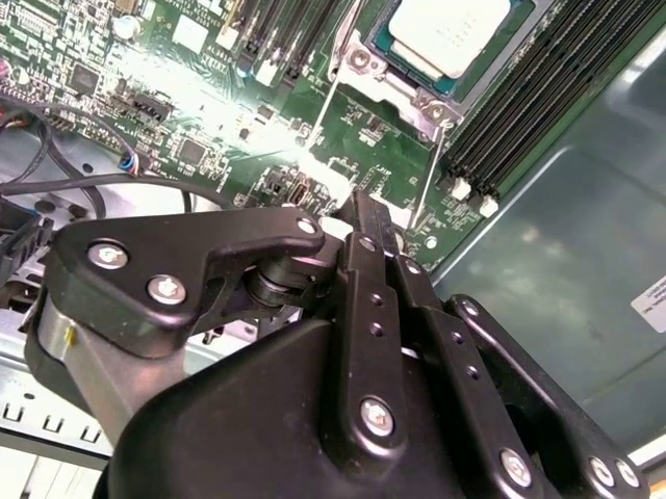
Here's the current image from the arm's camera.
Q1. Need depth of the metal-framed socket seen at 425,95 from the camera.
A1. Maybe 20.4 cm.

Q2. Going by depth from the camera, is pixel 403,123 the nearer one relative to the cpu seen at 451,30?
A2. No.

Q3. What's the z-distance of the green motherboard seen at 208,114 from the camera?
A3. Roughly 21.1 cm.

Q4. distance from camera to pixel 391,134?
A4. 22.0 cm from the camera.

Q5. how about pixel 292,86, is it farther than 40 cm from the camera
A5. No.

